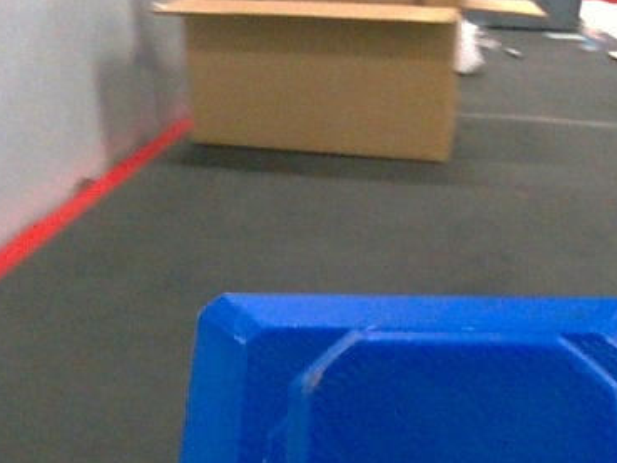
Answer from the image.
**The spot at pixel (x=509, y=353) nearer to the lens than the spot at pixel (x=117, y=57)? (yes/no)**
yes

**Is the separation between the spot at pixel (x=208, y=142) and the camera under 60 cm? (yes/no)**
no

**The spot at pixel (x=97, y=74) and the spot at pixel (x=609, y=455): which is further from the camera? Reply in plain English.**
It's the spot at pixel (x=97, y=74).

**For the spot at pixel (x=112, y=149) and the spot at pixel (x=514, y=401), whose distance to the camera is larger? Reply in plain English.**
The spot at pixel (x=112, y=149) is the more distant one.

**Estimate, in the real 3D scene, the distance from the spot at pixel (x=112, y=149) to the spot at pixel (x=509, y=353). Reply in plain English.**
116.7 cm

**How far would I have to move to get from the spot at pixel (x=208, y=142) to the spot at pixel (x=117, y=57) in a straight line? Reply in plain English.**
Somewhere around 20.6 cm.

